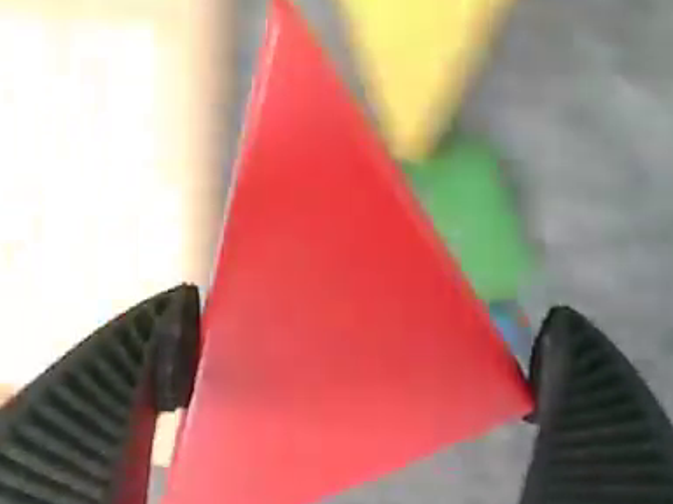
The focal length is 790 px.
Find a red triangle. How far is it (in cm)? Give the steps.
Location: (357, 357)
Endpoints: (214, 279), (501, 341)
Apparent size = sqrt((501 - 214)^2 + (341 - 279)^2) = 294 px
Actual size ≈ 4.1 cm
Depth = focal length * actual size / apparent size = 790 * 4.1 / 294 = 11.0 cm
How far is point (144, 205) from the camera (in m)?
0.19
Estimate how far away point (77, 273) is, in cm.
19.7
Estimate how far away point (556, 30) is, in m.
0.18
